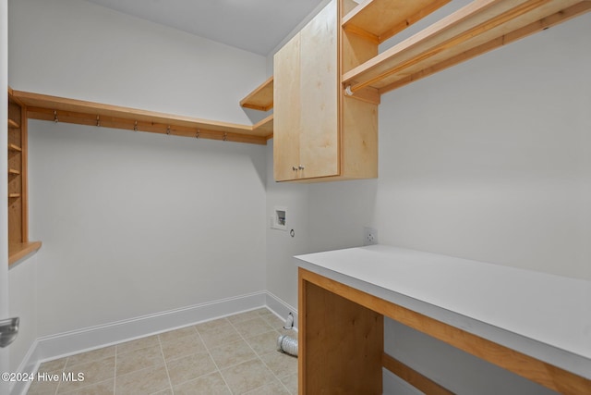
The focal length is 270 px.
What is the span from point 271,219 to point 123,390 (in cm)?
171

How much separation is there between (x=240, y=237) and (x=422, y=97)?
210 centimetres

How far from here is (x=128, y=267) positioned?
2.29 meters

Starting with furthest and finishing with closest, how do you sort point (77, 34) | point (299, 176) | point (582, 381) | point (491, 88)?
1. point (77, 34)
2. point (299, 176)
3. point (491, 88)
4. point (582, 381)

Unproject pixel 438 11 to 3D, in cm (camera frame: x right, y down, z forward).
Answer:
(69, -90, 131)

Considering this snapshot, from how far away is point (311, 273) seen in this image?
4.12 ft

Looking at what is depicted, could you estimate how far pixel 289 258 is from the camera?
8.33ft

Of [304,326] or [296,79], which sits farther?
[296,79]

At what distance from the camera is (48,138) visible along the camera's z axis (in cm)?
201

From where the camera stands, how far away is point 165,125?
2.43 metres

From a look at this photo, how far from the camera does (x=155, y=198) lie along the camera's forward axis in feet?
7.88

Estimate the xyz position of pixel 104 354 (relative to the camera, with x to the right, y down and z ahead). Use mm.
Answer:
(-1435, 1182, 2031)

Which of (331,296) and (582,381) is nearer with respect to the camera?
(582,381)

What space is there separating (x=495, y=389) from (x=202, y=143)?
2642mm

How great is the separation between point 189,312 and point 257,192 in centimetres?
132

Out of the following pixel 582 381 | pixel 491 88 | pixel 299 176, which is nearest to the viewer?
pixel 582 381

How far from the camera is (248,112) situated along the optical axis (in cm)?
286

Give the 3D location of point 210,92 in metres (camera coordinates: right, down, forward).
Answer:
(-0.84, -1.03, 2.64)

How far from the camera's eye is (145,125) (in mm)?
2350

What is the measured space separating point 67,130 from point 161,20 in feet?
3.98

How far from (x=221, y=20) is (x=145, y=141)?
4.08 feet

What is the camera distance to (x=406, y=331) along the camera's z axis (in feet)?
4.87

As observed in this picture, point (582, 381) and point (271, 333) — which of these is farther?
point (271, 333)
